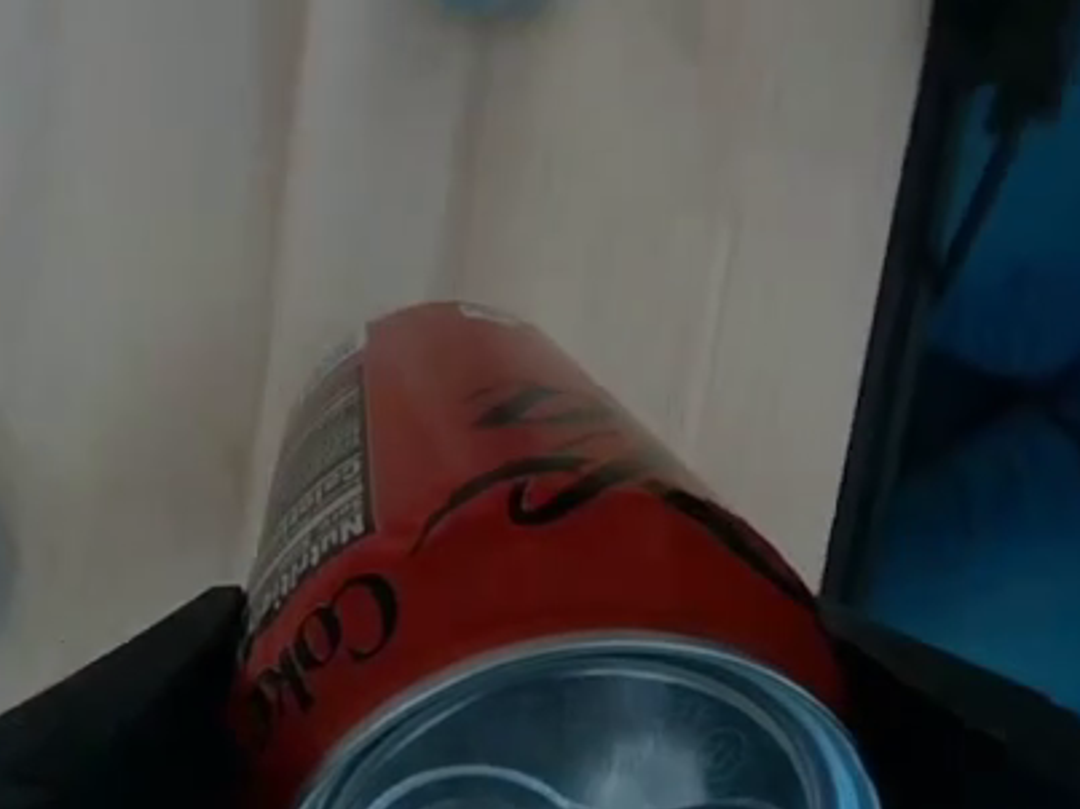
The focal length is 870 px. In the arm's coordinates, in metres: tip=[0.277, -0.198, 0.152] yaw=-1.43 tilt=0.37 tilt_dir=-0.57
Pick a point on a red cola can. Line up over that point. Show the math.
Red cola can: pixel (529, 617)
Going straight down, the gripper lands at: (536, 642)
Error right in the picture ≈ -0.013 m
Error up in the picture ≈ 0.012 m
Picture right, in the arm's axes = (cos(yaw), sin(yaw)) = (cos(-1.43), sin(-1.43)) = (0.140, -0.990)
Picture up, in the arm's axes = (-sin(yaw), cos(yaw)) = (0.990, 0.140)
Move = error right · picture right + error up · picture up = -0.013 · (0.140, -0.990) + 0.012 · (0.990, 0.140) = (0.010, 0.015) m
Goal = tip + move = (0.277, -0.198) + (0.010, 0.015) = (0.287, -0.183) m
Distance to move = √(0.010² + 0.015²) = 0.018 m
Lined up to begin with (within 0.02 m)? 0.018 < 0.02, so yes
